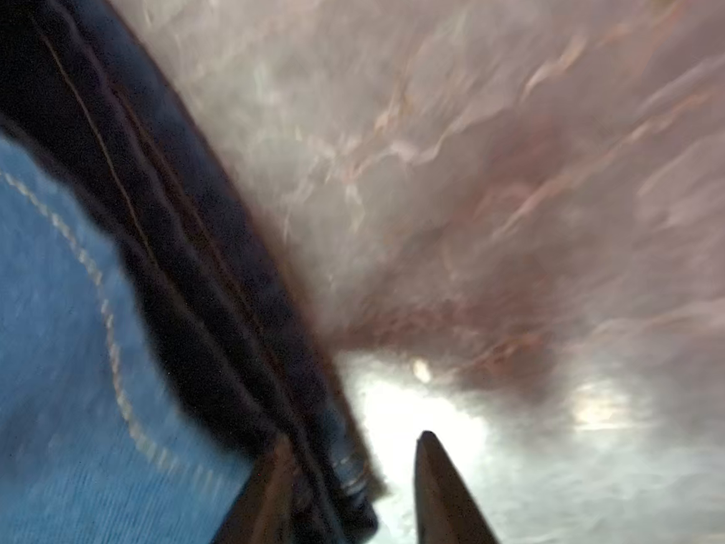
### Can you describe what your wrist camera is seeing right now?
I see blue fabric with lines of stitching on the left, including a dark folded edge, lying on a shiny, veined surface in grey and reddish-brown tones. Bright light is reflecting off the surface near the bottom, and the tips of my gripper show at the bottom edge.

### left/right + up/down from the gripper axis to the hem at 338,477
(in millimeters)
1 left, then 31 down

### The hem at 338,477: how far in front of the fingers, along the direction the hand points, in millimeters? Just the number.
16

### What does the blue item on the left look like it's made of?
Denim fabric

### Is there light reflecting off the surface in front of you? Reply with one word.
Yes

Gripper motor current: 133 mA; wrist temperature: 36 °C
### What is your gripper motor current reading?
133 mA

